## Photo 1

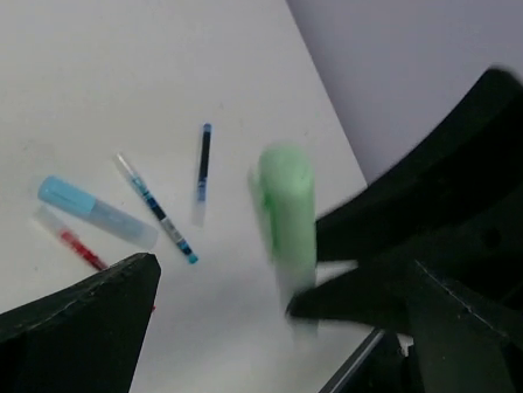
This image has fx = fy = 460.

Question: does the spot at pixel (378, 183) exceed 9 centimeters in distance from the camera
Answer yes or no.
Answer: yes

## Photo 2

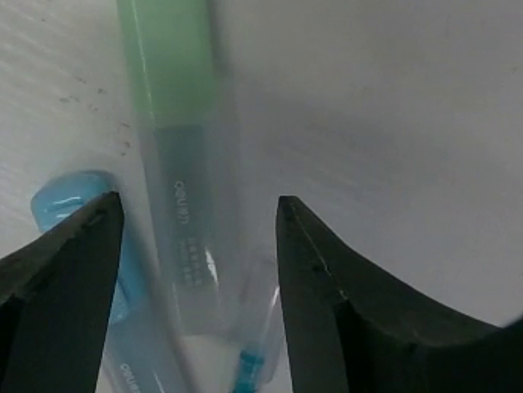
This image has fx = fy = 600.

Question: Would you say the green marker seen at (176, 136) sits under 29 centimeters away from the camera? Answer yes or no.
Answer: yes

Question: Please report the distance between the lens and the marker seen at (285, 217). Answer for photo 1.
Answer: 14.7 centimeters

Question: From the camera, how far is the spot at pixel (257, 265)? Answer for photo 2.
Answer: 20.1 centimeters

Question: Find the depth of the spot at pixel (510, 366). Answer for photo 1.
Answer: 7.1 centimeters

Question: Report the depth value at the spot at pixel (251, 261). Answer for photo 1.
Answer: 57.7 centimeters

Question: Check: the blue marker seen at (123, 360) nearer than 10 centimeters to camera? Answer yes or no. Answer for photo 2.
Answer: no

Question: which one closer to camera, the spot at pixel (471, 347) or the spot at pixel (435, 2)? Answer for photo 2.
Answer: the spot at pixel (471, 347)

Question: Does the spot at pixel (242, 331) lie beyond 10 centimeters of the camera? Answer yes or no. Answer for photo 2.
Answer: yes

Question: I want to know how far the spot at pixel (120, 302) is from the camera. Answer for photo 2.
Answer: 19.0 centimeters

